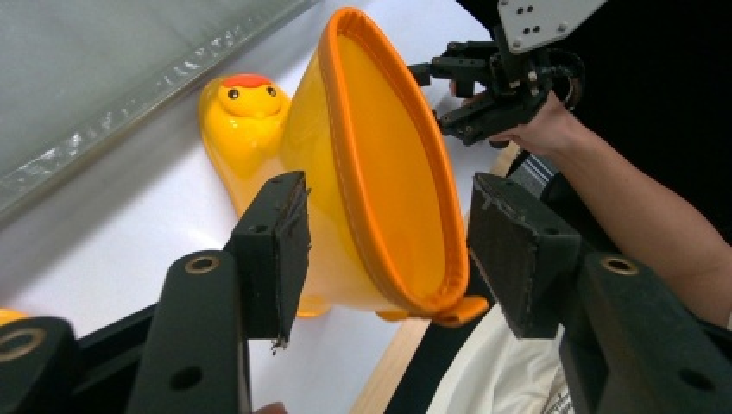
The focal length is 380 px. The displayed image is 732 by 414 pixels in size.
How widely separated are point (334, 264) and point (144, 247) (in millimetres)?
179

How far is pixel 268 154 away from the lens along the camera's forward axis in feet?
0.885

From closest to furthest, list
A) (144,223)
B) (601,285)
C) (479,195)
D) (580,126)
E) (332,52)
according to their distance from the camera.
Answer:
(601,285) < (479,195) < (332,52) < (144,223) < (580,126)

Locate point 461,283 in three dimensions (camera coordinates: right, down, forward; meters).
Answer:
(0.039, 0.031, 0.150)

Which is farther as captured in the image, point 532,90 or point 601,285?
point 532,90

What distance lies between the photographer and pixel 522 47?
10.85 inches

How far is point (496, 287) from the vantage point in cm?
9.4

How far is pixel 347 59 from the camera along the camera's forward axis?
18.4cm

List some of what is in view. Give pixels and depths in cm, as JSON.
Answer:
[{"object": "boot", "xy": [380, 173], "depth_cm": 18.8}]

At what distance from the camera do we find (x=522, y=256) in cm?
8.0

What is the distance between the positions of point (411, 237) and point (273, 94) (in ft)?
0.605

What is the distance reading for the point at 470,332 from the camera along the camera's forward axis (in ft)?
1.287

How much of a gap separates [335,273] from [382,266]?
0.038 meters

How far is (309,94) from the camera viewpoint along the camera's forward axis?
176 millimetres

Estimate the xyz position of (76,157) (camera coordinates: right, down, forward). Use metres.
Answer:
(-0.208, -0.035, 0.269)

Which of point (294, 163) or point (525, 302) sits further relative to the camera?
point (294, 163)

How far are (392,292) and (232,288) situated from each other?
84 millimetres

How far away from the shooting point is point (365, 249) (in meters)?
0.141
